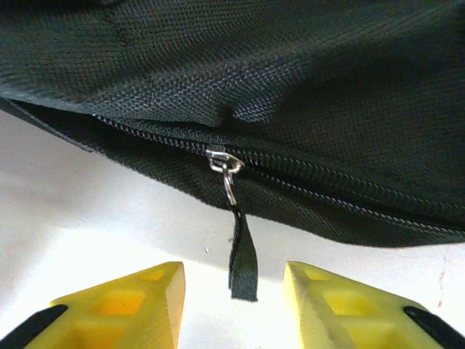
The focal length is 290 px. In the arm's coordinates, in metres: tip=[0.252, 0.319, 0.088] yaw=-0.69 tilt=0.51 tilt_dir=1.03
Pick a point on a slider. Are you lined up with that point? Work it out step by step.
Slider: pixel (221, 161)
Spot straight below the gripper: (245, 237)
Error right in the picture ~ -0.006 m
Error up in the picture ~ 0.039 m
Picture right, in the arm's axes = (cos(yaw), sin(yaw)) = (cos(-0.69), sin(-0.69)) = (0.771, -0.637)
Picture up, in the arm's axes = (-sin(yaw), cos(yaw)) = (0.637, 0.771)
Move = error right * picture right + error up * picture up = -0.006 * (0.771, -0.637) + 0.039 * (0.637, 0.771) = (0.020, 0.034) m
New position = tip + move = (0.252, 0.319) + (0.020, 0.034) = (0.272, 0.353) m
Length of the move = sqrt(0.020**2 + 0.034**2) = 0.039 m
Lined up (within 0.02 m)? 0.039 >= 0.02, so no
